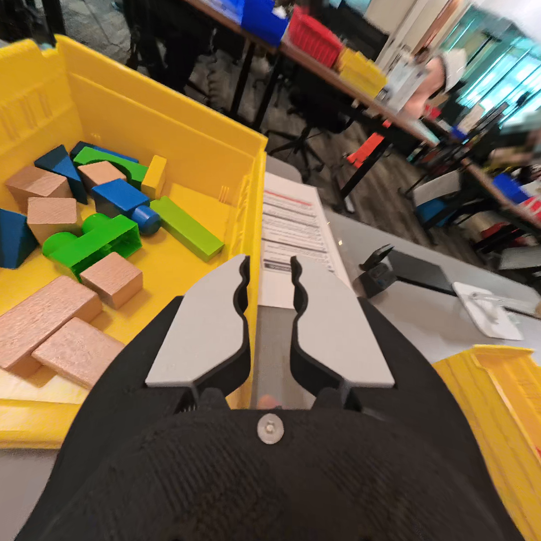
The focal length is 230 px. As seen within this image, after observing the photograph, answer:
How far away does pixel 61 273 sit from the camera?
0.189m

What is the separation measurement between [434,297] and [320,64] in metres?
1.376

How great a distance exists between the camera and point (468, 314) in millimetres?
620

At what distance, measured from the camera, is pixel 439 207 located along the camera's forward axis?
271.9cm

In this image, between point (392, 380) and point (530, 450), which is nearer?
point (392, 380)

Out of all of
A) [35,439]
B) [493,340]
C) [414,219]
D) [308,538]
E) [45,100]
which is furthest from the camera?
[414,219]

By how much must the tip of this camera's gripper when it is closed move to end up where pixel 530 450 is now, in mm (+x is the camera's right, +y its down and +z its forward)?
(325, 232, 139)

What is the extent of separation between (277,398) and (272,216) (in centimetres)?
25.6

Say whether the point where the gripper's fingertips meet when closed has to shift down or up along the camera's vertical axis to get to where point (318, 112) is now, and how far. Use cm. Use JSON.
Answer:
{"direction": "up", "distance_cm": 118.6}

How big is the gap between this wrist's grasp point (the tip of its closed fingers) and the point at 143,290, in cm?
13.9

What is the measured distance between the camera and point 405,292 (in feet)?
1.789

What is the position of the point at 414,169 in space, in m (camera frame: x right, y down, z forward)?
(2.738, -1.914, 4.313)

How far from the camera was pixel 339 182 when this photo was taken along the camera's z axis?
2.398 metres

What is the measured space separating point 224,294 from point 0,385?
0.556 feet

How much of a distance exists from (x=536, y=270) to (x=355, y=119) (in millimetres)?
3469

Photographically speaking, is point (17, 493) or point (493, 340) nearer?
point (17, 493)

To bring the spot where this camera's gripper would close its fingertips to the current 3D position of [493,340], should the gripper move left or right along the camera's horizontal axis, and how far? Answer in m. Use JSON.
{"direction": "right", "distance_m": 0.594}

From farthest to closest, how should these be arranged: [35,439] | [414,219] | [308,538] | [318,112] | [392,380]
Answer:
1. [414,219]
2. [318,112]
3. [35,439]
4. [392,380]
5. [308,538]

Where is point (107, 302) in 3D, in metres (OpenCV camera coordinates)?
(-0.136, 0.027, 0.189)

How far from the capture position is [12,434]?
10.4cm

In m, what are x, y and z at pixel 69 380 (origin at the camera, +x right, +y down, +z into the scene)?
(-0.139, 0.076, 0.157)

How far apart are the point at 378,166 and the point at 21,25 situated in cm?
362.5

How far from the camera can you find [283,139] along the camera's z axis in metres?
2.404

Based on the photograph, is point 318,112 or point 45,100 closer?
point 45,100

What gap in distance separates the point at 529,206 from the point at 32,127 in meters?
3.639

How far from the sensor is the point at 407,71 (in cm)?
143.2

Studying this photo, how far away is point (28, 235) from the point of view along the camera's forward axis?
18.2cm
